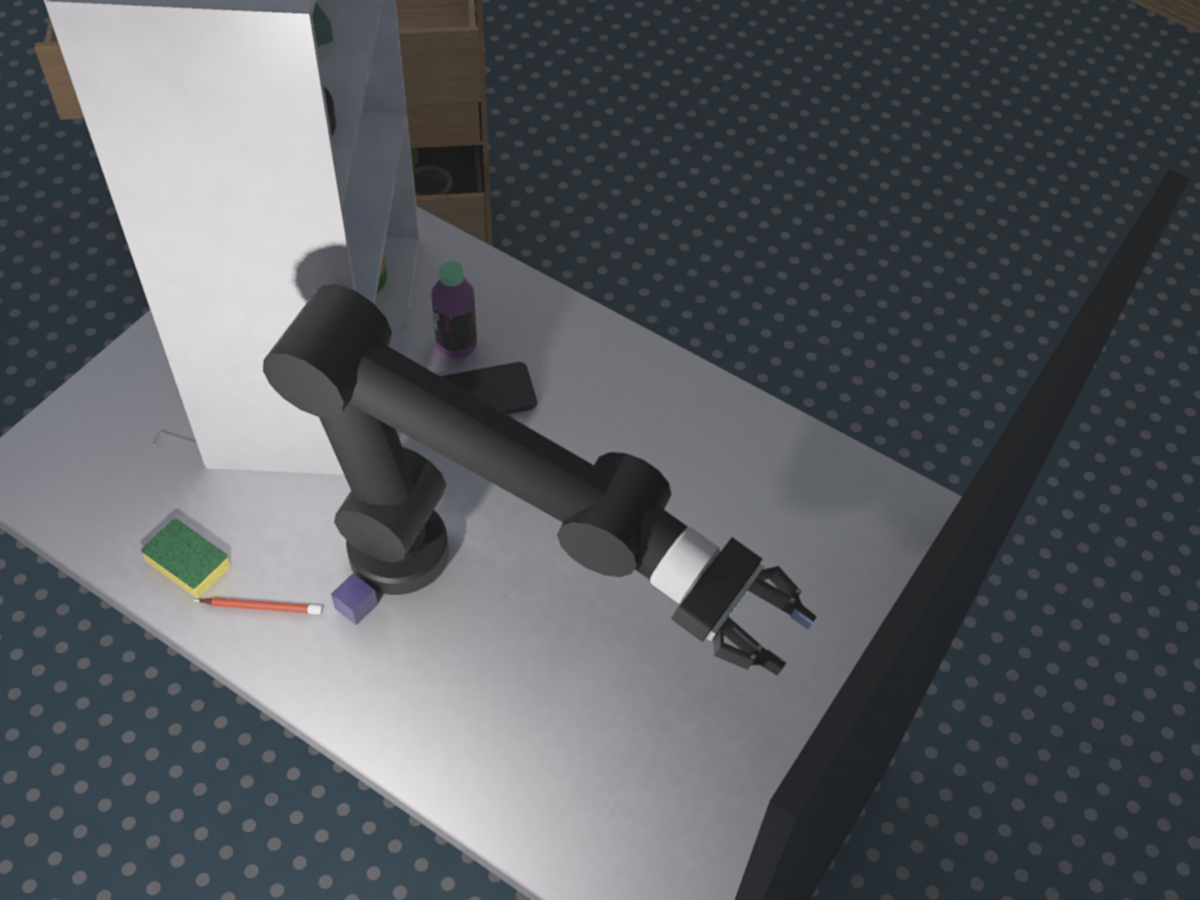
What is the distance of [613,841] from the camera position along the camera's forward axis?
1.456m

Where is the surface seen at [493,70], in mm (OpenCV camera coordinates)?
(-253, -902, 3317)

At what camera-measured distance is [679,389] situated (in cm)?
180.5

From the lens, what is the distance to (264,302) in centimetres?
145.4

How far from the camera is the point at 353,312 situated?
4.428 feet

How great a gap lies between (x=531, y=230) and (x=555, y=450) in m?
1.671

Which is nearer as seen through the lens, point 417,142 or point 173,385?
point 173,385

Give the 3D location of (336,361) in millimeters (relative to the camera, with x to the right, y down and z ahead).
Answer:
(-250, -84, 1324)

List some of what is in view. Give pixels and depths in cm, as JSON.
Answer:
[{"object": "bottle", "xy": [454, 312], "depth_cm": 174.9}, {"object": "sponge", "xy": [186, 557], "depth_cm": 160.5}]

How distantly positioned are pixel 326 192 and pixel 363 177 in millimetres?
368

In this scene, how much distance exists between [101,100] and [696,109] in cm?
218.4

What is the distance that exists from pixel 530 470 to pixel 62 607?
54.69 inches

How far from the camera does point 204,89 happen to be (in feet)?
4.021

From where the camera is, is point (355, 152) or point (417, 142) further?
point (417, 142)

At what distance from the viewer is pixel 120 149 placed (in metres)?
1.287

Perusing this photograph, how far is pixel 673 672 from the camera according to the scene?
1.571 metres

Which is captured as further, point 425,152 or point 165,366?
point 425,152

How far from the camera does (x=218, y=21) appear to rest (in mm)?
1166
